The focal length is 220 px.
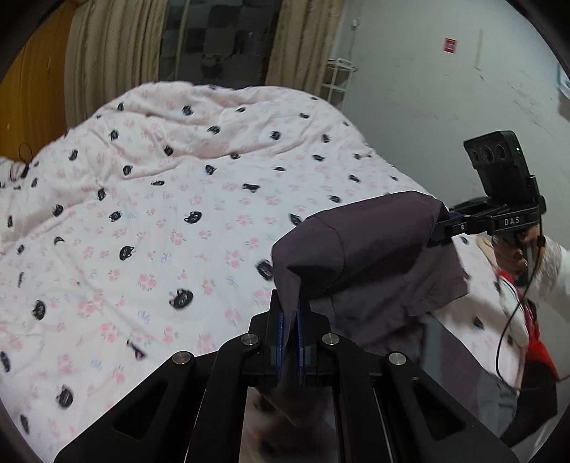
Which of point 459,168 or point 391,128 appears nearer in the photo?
point 459,168

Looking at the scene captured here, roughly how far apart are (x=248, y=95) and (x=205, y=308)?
2.087ft

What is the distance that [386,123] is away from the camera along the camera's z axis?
1378 millimetres

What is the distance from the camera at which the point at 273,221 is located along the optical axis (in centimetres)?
36.1

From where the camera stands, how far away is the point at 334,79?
1484 millimetres

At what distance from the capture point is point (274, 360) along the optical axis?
0.228 feet

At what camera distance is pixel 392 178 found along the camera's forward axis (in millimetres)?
593

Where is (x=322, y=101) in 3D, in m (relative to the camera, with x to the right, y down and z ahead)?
(0.138, -0.517, 0.690)

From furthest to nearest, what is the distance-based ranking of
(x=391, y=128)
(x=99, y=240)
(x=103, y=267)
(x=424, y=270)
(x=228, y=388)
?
(x=391, y=128), (x=99, y=240), (x=103, y=267), (x=424, y=270), (x=228, y=388)

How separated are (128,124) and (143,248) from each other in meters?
0.385

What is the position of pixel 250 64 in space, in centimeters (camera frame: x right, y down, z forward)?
(-29.8, -148.6, 139.4)

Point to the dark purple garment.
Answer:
(371, 256)

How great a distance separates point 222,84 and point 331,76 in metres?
0.933

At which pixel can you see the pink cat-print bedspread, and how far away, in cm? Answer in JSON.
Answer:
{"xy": [160, 221], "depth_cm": 32.6}

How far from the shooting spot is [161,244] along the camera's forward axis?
0.957ft

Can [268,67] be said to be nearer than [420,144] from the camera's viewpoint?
No

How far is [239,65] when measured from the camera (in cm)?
135.8

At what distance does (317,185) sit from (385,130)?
1370 millimetres

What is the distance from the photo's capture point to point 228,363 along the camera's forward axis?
0.209ft
